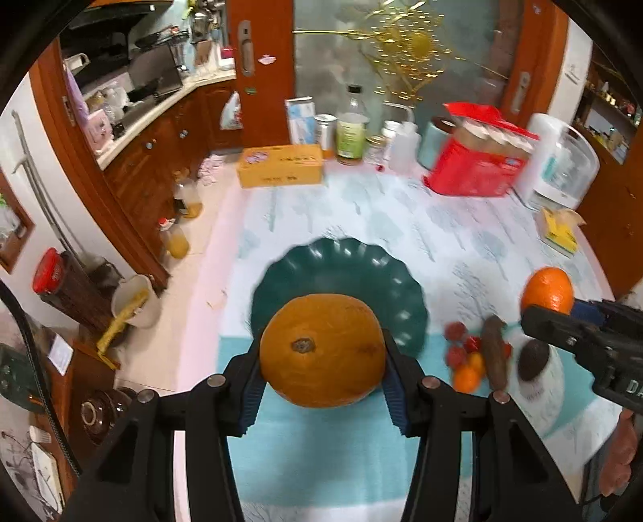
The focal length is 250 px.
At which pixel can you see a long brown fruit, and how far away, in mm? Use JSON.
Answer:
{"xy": [495, 353], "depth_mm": 246}

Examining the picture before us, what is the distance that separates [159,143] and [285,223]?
50.05 inches

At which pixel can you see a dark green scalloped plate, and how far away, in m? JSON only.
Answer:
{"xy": [342, 269], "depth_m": 0.373}

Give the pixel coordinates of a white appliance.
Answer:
[563, 160]

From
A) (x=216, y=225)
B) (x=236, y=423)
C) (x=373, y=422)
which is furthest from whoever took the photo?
(x=216, y=225)

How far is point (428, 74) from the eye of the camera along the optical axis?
0.423 metres

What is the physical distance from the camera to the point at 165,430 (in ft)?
0.190

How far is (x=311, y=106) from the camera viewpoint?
0.497 m

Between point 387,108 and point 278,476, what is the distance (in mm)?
774

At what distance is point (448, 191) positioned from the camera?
1.614 ft

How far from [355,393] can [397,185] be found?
0.518m

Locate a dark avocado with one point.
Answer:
(532, 359)

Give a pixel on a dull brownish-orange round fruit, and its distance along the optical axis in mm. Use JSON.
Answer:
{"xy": [321, 349], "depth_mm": 85}

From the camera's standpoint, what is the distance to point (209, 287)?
36.0 centimetres

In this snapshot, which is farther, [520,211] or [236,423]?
[520,211]

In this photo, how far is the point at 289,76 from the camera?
438 millimetres

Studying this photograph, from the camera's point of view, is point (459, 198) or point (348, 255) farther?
point (459, 198)

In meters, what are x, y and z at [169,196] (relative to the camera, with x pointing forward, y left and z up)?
(1.284, 0.937, 0.472)

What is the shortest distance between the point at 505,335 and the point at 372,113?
590 mm

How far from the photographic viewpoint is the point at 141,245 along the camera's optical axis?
94.5 cm

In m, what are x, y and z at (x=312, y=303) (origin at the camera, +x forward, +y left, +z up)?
(0.096, 0.003, -0.012)

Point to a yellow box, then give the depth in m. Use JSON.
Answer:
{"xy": [281, 166], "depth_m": 0.468}

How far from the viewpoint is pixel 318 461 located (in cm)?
23.0
